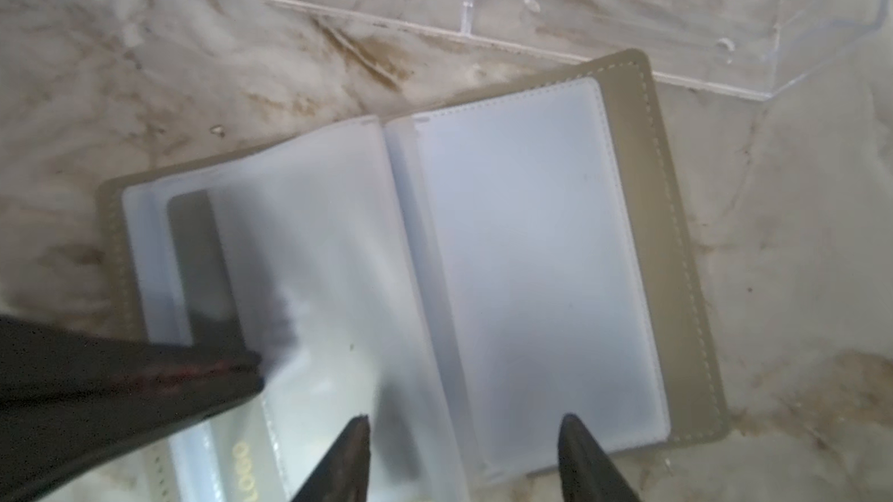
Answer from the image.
(1) how about the taupe card holder at <670, 248>, up or down from the tool axis in the gripper cam?
Solution: up
(2) L/R offset to the taupe card holder at <670, 248> from the tips?
Solution: 6 cm right
(3) Along the approach axis only, how far from the fingertips to the taupe card holder at <670, 248>?
Solution: 4 cm
